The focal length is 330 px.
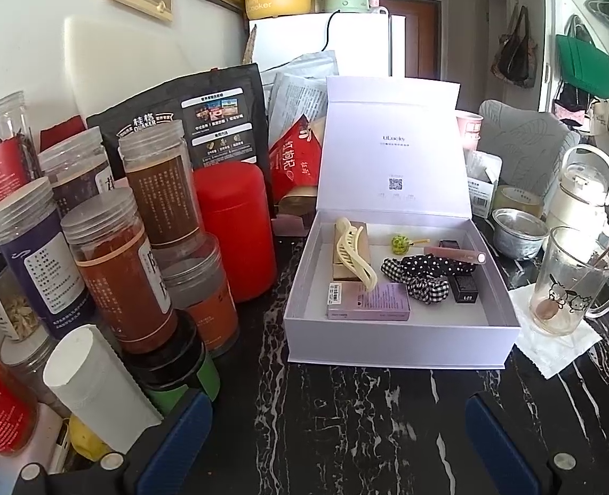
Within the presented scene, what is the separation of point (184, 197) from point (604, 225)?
0.580 metres

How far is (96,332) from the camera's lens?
0.189 meters

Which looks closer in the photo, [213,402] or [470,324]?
[213,402]

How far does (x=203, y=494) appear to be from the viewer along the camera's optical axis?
197 mm

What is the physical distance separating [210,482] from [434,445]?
0.189 meters

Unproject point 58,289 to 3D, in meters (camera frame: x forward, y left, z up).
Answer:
(0.194, 0.185, -0.022)

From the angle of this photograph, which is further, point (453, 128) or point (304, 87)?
point (304, 87)

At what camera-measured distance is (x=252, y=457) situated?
0.226 meters

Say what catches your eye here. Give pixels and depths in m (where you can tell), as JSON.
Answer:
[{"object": "red canister", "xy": [235, 229], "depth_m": 0.343}, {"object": "purple card pack", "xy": [370, 301], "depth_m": 0.350}, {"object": "small green ball", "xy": [400, 243], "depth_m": 0.437}, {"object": "glass mug", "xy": [568, 288]}, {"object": "pale lilac box", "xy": [398, 346], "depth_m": 0.277}, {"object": "black lipstick", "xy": [464, 288], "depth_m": 0.351}]

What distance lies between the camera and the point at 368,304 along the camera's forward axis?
34.7 cm

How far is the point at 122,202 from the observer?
0.630 feet

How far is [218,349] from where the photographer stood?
320 millimetres

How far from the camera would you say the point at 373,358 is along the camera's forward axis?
0.956 ft

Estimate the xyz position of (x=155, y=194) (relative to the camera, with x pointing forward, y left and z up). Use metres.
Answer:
(0.254, 0.125, 0.047)

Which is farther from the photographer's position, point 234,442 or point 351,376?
point 351,376

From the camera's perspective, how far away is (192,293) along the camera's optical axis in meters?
0.282

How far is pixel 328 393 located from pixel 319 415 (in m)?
0.024

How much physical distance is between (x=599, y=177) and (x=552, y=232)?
196mm
